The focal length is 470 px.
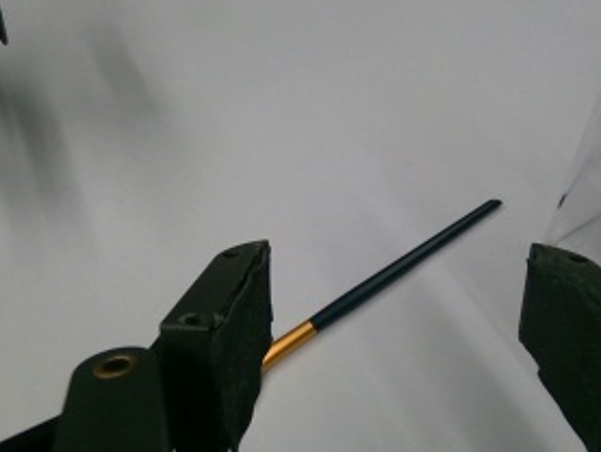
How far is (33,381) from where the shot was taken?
0.779 feet

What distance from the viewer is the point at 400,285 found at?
0.216 m

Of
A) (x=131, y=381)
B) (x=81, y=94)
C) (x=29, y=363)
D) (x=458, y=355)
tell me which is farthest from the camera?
(x=81, y=94)

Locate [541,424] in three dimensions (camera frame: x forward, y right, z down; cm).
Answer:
(17.0, 9.3, 7.7)

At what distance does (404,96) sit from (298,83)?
0.071 metres

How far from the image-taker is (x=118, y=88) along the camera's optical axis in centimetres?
34.9

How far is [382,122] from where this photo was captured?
0.896 ft

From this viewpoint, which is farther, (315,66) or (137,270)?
(315,66)

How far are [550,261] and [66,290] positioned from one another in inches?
9.74

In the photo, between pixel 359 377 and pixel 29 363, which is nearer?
pixel 359 377

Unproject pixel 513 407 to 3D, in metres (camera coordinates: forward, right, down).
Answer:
(0.176, 0.084, 0.072)

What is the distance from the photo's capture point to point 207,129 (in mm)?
305

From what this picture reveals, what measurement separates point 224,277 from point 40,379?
0.198 meters

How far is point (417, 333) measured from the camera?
202 millimetres

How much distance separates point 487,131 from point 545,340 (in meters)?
0.190

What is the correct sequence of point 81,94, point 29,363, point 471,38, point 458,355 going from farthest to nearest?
point 81,94, point 471,38, point 29,363, point 458,355

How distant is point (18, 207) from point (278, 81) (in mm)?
178

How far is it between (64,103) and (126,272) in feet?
0.537

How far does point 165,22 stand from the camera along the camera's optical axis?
1.250 ft

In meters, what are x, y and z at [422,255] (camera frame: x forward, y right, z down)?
(0.218, 0.058, 0.014)

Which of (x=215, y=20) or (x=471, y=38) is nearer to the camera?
(x=471, y=38)

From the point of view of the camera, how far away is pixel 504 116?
0.835 ft

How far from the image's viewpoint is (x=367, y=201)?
24.6 centimetres
